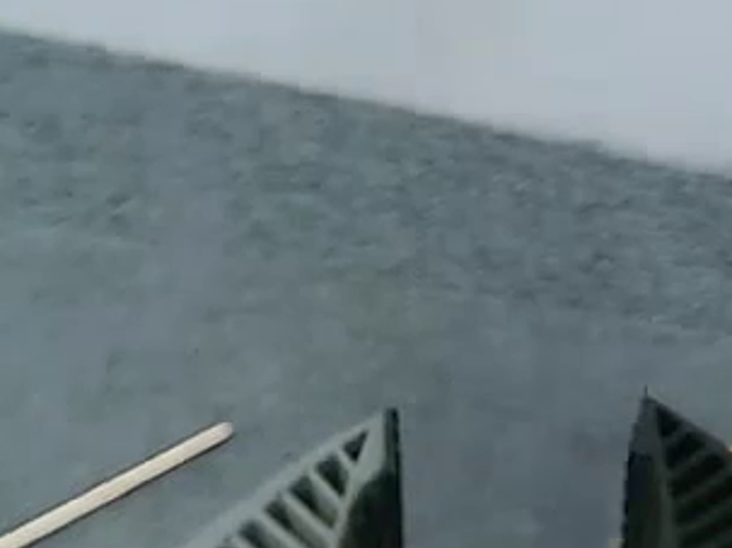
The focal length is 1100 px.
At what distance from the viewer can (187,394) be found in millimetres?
377

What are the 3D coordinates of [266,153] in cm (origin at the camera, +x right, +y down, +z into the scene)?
(-3.8, -4.7, 43.0)

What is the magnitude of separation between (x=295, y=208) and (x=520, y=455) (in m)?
0.13

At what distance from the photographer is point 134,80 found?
428 millimetres

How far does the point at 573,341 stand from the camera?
41.4 cm

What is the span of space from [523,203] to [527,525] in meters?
0.13

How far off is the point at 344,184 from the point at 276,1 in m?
0.09

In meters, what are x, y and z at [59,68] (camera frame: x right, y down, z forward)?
(-0.114, -0.077, 0.422)

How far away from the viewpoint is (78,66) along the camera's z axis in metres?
0.42

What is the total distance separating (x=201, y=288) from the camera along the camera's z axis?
0.39 m

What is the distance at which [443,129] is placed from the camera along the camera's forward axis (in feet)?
1.47

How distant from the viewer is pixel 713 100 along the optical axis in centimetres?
47.8

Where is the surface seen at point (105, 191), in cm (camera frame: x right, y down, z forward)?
(-9.5, -3.0, 41.0)

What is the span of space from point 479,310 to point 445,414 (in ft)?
0.14

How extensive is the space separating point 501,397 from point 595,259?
3.16 inches

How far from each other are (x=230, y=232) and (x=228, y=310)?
0.04m

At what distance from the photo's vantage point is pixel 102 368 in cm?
37.6

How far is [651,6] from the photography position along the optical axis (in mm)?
434
